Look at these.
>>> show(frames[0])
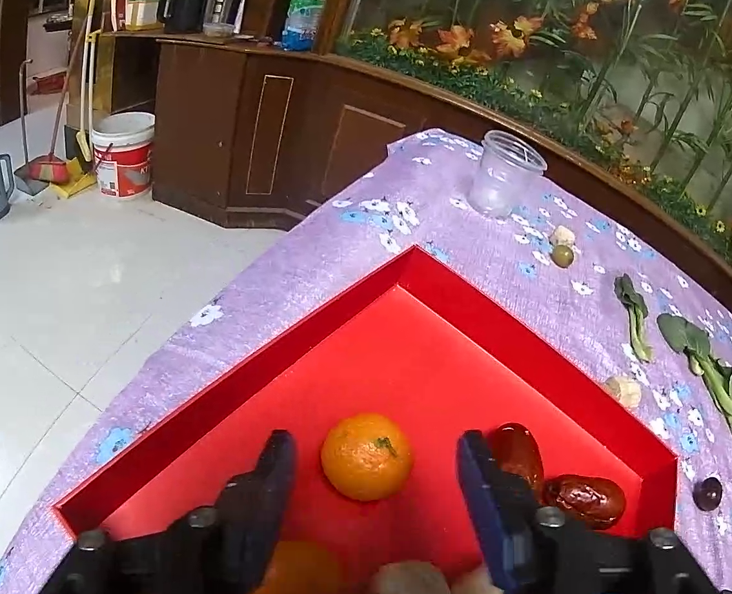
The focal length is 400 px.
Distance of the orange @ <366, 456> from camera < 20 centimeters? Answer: yes
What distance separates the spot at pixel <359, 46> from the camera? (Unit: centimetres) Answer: 117.9
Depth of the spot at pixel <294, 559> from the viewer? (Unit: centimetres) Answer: 10.8
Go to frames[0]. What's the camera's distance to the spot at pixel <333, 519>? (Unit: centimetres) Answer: 14.2
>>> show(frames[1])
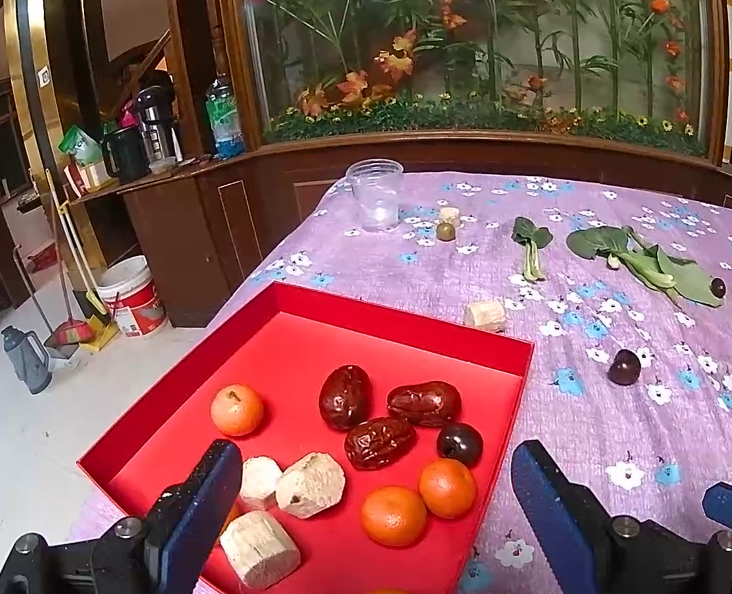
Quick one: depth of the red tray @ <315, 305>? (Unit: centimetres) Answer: 34.6
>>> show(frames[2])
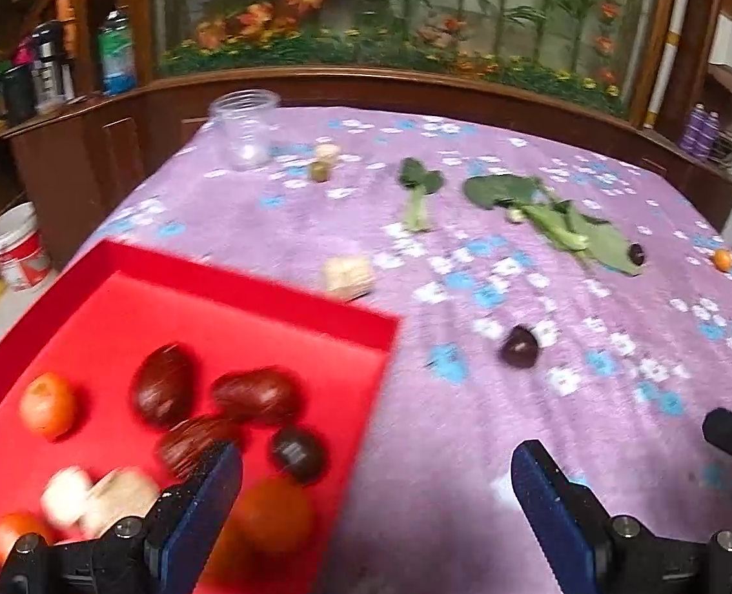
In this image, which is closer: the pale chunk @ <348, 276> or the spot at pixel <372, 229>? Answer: pale chunk @ <348, 276>
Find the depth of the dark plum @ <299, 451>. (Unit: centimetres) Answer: 16.7
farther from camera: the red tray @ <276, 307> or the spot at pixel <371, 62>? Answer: spot at pixel <371, 62>
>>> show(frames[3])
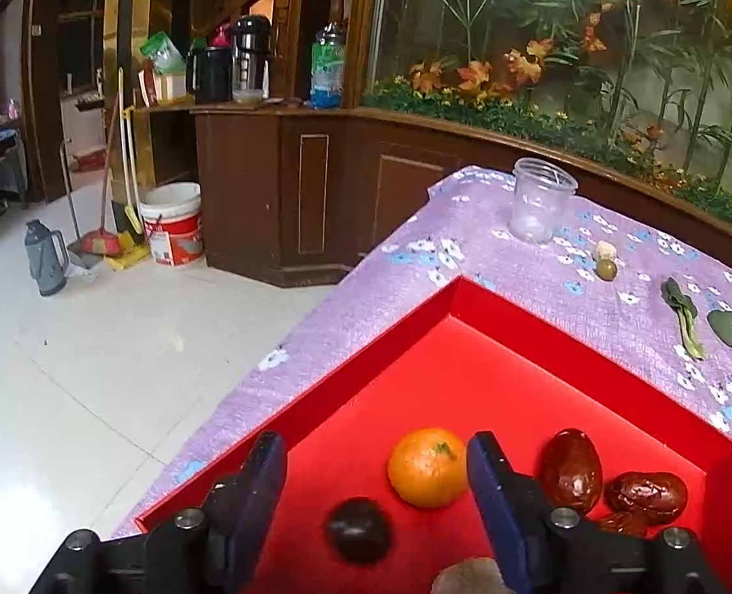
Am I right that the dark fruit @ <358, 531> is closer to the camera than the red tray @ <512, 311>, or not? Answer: yes
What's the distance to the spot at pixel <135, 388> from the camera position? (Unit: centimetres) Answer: 113.0
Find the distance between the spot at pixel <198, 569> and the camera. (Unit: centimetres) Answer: 5.8
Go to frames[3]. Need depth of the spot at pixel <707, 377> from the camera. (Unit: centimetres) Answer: 26.0
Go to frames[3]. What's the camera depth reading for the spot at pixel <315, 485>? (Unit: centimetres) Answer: 16.0
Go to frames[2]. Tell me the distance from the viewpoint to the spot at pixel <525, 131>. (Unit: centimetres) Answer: 122.8
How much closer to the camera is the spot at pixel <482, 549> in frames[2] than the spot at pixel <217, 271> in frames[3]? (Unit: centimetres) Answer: 155.6
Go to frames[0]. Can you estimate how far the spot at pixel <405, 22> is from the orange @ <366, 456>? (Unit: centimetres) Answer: 138.8
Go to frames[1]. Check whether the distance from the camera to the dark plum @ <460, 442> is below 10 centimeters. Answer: no
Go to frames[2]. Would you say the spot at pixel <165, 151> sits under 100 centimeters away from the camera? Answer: no
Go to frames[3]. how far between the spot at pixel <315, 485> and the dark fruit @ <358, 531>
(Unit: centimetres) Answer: 3.8
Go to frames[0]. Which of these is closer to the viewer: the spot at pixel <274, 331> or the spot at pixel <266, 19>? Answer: spot at pixel <274, 331>
